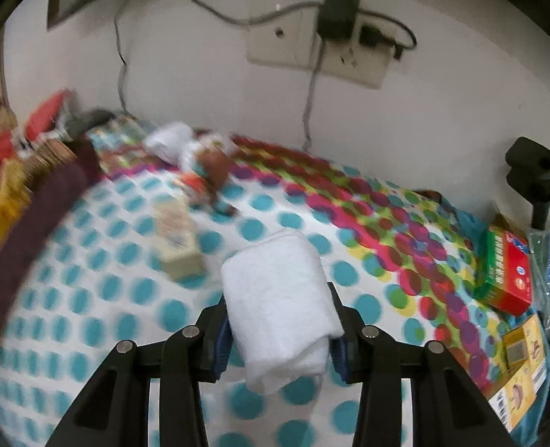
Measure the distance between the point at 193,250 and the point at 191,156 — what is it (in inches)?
5.00

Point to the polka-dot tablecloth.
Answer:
[113,312]

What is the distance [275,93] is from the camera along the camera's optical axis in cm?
26.8

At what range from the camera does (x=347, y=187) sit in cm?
26.0

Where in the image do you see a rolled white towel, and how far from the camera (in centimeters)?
[280, 305], 7.4 centimeters

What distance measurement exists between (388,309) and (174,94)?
42.0 cm

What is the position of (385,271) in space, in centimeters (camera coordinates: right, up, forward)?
(9.7, -4.2, 18.2)

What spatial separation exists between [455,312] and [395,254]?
0.09 metres

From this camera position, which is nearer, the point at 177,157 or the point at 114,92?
the point at 177,157

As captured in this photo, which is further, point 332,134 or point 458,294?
point 332,134

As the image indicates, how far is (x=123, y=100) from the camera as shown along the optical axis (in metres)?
0.36

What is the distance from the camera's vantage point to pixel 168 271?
0.15 m

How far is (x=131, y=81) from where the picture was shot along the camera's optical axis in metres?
0.32

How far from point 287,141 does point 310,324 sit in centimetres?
28.6

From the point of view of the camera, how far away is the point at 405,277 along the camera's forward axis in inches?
7.04

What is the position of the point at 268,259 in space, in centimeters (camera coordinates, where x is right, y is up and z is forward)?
(-0.3, -1.4, 8.9)

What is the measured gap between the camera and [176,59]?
0.887 ft

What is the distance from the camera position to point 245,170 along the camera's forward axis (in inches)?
10.45

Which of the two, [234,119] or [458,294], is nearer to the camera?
[458,294]
